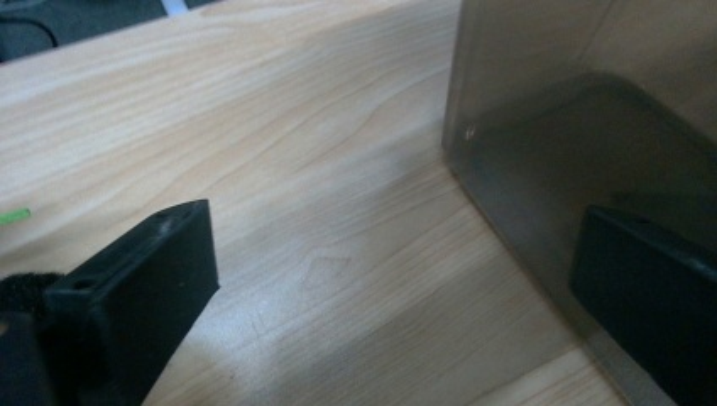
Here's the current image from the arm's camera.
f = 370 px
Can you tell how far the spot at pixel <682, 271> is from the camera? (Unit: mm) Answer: 63 mm
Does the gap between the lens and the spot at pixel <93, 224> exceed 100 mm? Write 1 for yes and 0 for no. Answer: 1
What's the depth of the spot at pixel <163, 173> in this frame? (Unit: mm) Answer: 166 mm
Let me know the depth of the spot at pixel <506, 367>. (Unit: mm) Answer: 127 mm
